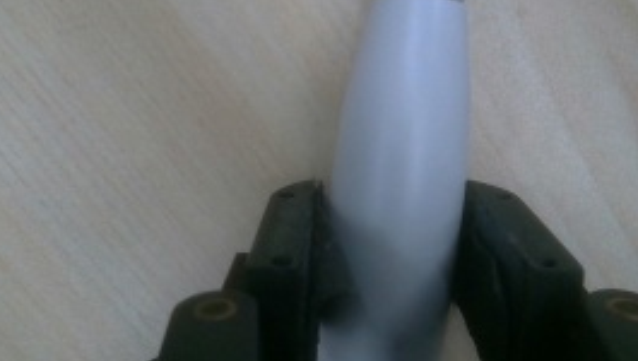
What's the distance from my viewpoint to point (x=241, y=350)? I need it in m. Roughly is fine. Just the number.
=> 0.06
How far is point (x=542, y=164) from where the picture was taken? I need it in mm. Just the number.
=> 112
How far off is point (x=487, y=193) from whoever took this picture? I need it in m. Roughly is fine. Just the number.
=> 0.09
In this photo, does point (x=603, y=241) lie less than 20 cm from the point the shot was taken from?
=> yes
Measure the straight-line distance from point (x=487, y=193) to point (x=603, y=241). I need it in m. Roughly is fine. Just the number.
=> 0.04
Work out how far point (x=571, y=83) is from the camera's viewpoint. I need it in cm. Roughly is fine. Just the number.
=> 11
